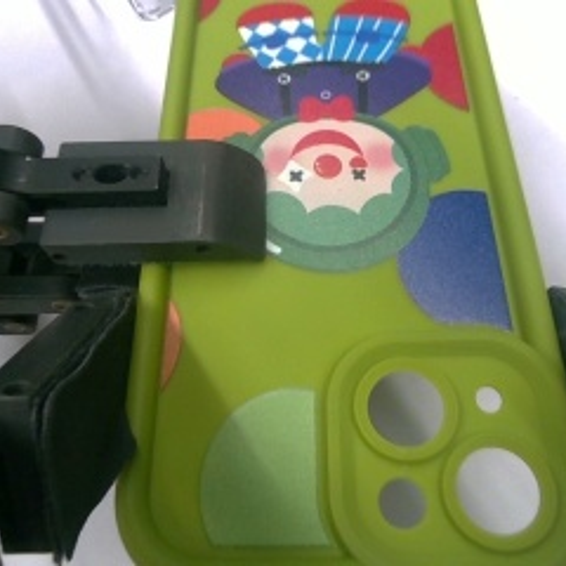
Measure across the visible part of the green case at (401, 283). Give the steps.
True size ≈ 6.9 cm
Edges: (142, 283), (543, 283)
Size in pixels = 543 - 142 = 401 px
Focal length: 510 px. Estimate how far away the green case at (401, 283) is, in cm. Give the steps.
Depth = focal length * true size / size in pixels = 510 * 6.9 / 401 = 8.8 cm
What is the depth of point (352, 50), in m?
0.113
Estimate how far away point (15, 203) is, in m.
0.077
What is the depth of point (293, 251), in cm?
9.3
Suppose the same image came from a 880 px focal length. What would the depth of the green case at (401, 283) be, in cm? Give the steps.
Depth = focal length * true size / size in pixels = 880 * 6.9 / 401 = 15.1 cm
